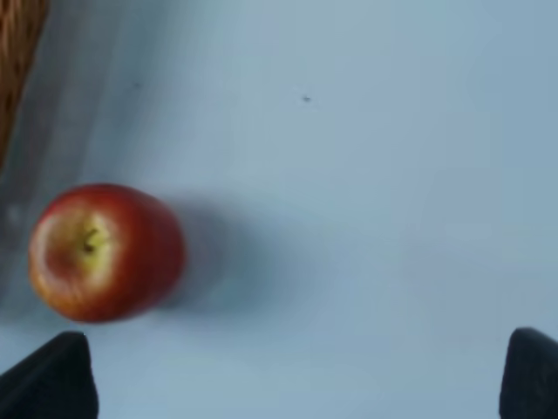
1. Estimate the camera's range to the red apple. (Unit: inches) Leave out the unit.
10.7
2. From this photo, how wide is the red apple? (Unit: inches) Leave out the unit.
3.3
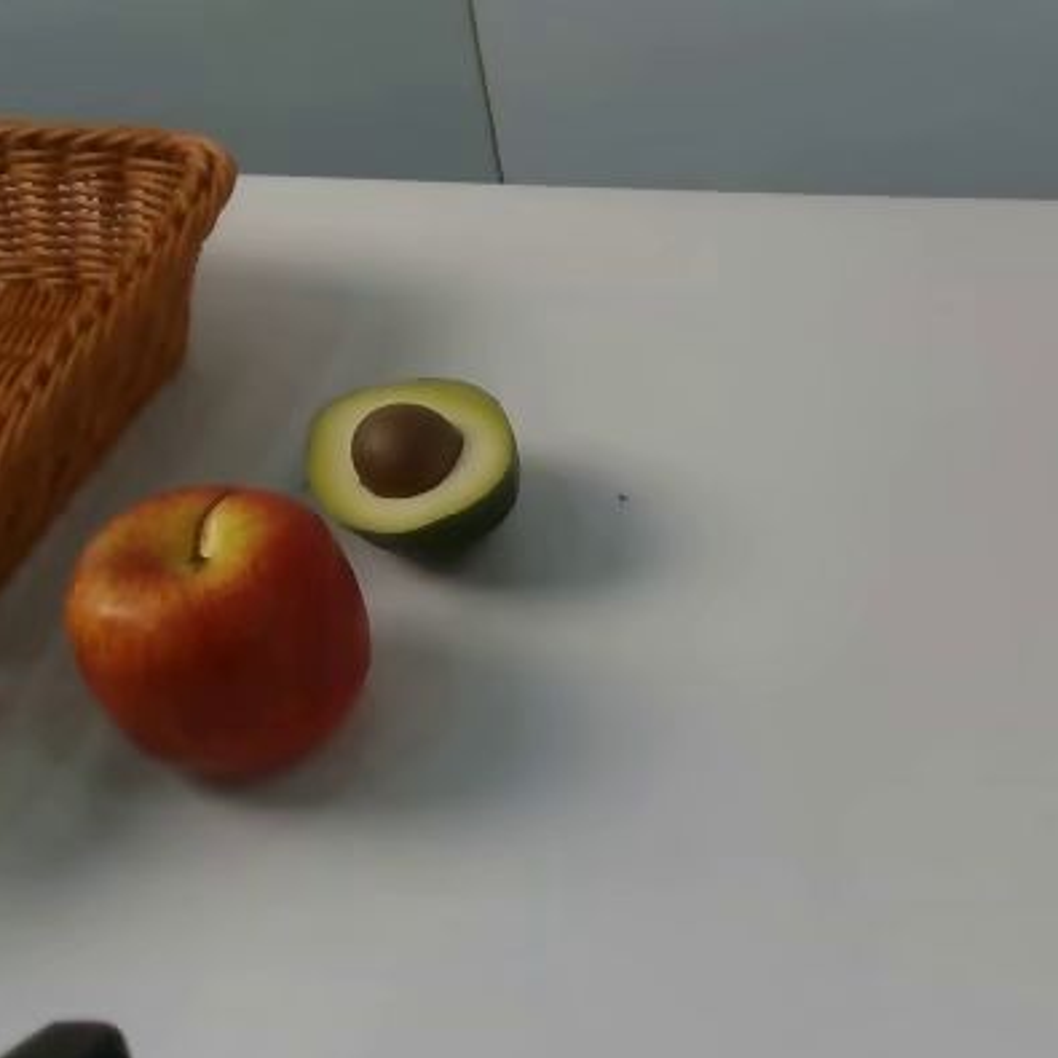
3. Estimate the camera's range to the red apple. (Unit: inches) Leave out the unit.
16.8
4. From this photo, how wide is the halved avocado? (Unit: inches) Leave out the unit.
2.7
